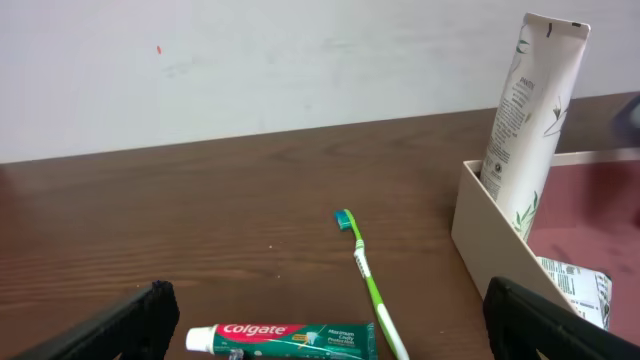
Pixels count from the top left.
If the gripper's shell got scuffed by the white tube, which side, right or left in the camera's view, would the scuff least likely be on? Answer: Left.
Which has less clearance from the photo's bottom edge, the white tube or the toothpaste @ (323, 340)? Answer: The toothpaste.
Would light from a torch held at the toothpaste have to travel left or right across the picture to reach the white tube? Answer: Right.
